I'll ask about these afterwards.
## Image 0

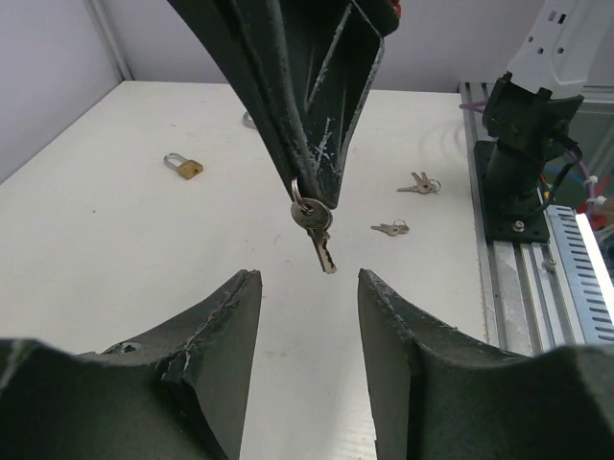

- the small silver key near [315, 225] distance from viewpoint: 14.3 cm.
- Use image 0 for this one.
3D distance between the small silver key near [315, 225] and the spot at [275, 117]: 4.2 cm.
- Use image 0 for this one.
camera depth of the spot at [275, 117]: 13.4 cm.
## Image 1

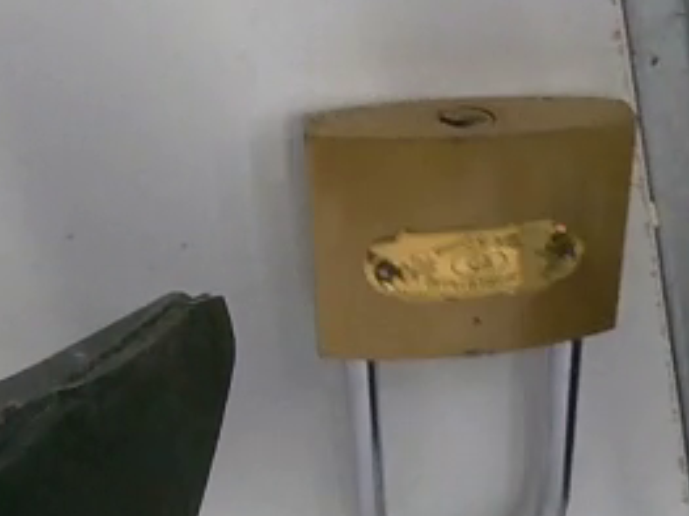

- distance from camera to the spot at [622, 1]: 17.2 cm.
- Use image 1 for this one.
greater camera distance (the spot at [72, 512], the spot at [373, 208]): The spot at [373, 208].
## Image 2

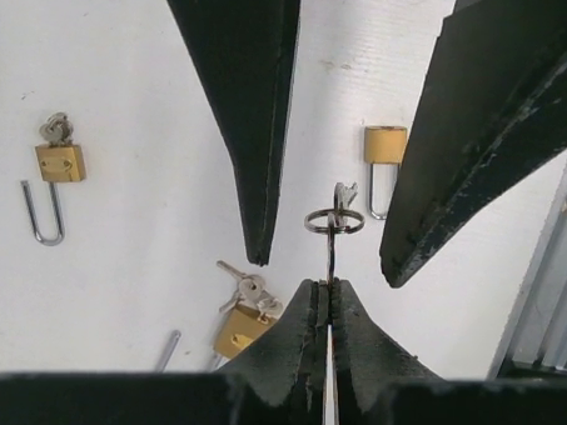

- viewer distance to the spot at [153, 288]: 41.3 cm.
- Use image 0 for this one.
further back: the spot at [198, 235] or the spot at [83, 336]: The spot at [198, 235].
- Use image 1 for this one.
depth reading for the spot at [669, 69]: 18.0 cm.
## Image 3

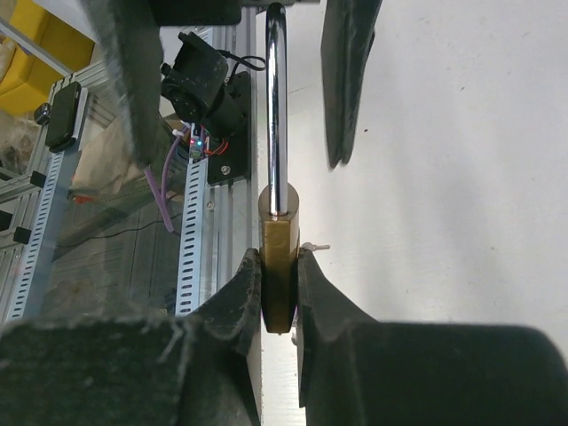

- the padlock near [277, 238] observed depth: 11.9 cm.
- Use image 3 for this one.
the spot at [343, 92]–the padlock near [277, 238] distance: 5.5 cm.
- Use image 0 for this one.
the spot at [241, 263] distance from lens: 44.2 cm.
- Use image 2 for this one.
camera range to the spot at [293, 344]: 9.2 cm.
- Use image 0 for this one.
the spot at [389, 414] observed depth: 9.0 cm.
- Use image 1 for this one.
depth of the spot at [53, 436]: 10.4 cm.
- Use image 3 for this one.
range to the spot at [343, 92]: 12.0 cm.
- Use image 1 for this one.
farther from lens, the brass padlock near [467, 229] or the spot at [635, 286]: The spot at [635, 286].
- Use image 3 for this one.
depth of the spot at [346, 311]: 8.2 cm.
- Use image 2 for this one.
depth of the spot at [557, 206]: 38.4 cm.
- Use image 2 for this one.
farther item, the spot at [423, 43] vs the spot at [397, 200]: The spot at [423, 43].
